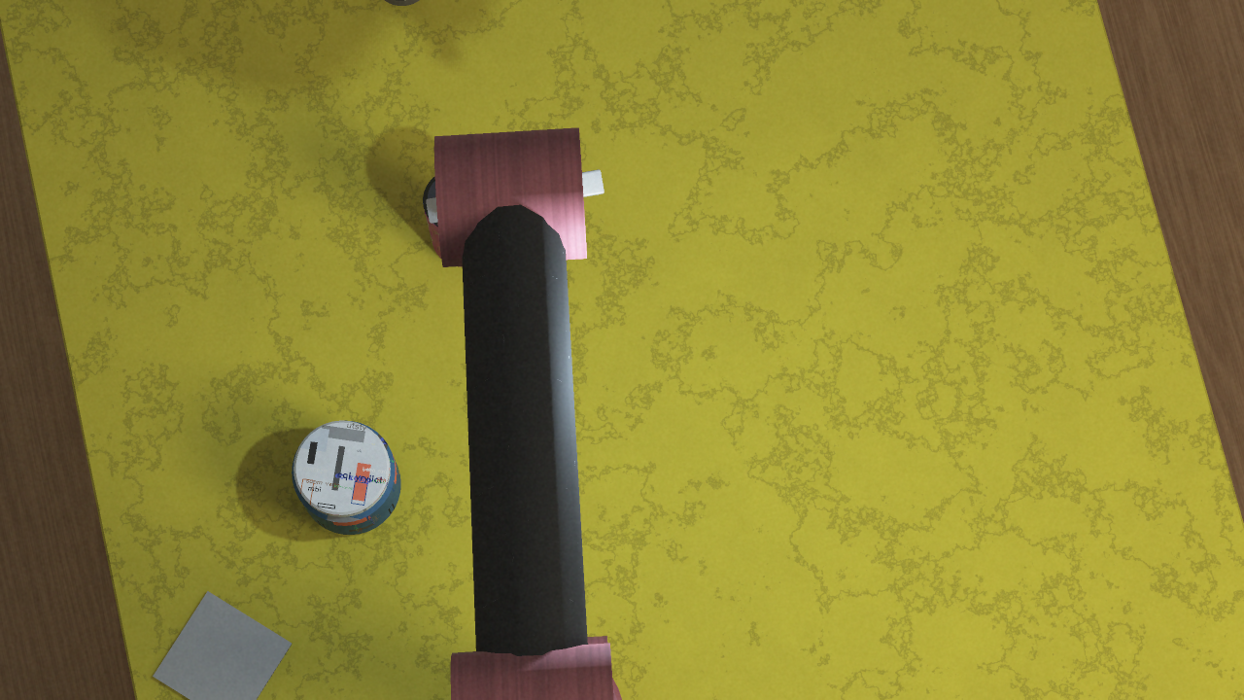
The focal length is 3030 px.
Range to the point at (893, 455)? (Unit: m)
Its depth is about 2.59 metres.
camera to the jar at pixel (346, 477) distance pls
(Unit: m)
Around 2.49 metres.
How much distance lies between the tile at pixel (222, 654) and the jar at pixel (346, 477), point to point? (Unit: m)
Somewhere around 0.20 metres.
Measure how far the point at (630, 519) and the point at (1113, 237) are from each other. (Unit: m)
That's roughly 0.49 metres.
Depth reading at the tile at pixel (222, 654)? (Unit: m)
The camera is 2.55 metres from the tile at pixel (222, 654).
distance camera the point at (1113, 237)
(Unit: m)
About 2.63 metres from the camera.
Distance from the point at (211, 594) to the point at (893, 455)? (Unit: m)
About 0.59 metres.
